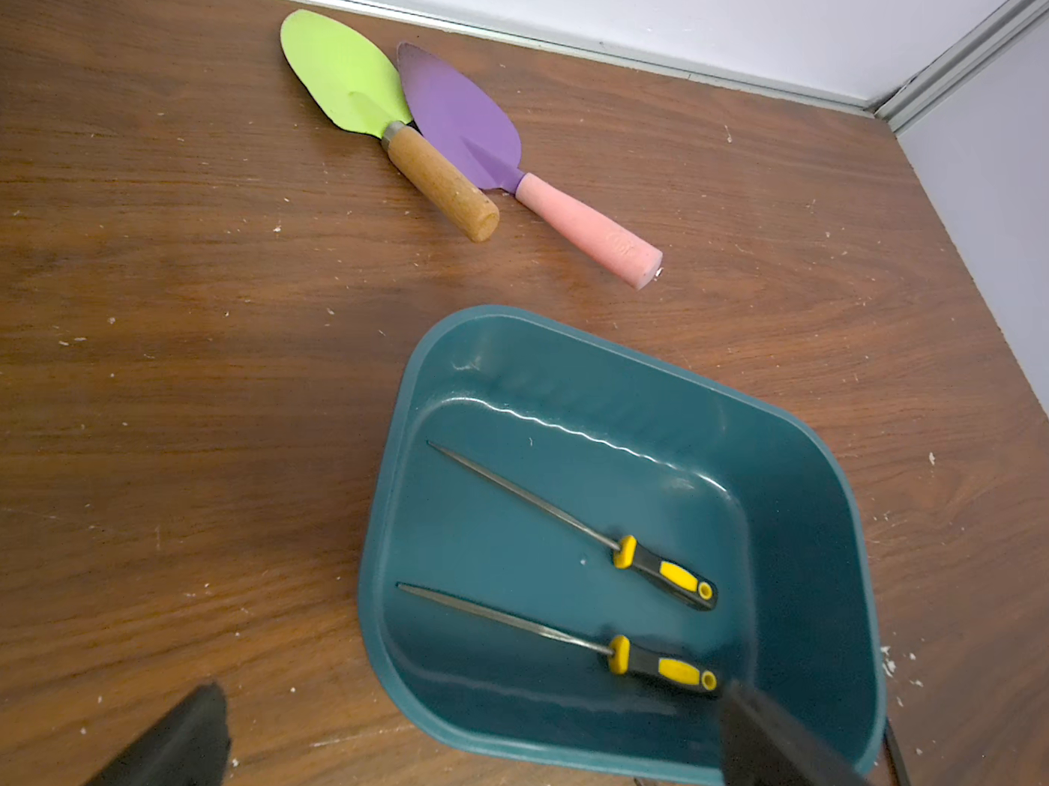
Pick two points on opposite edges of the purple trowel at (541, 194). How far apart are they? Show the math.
True size: about 20.9 cm
Edge pixels: (397, 64), (642, 285)
Size in the image = sqrt((642 - 397)^2 + (285 - 64)^2) = 330 px
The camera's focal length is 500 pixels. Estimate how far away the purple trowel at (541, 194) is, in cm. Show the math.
Depth = focal length * true size / size in the image = 500 * 20.9 / 330 = 31.7 cm
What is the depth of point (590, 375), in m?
0.264
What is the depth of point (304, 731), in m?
0.206
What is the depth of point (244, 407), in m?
0.240
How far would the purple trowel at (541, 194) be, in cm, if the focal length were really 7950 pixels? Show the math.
Depth = focal length * true size / size in the image = 7950 * 20.9 / 330 = 503.5 cm
